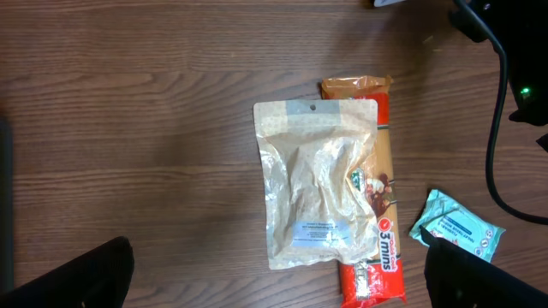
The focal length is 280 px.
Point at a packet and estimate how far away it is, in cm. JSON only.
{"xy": [449, 222], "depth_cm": 39.7}
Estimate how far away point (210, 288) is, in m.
0.382
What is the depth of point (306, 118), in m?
0.360
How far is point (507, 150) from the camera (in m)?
0.431
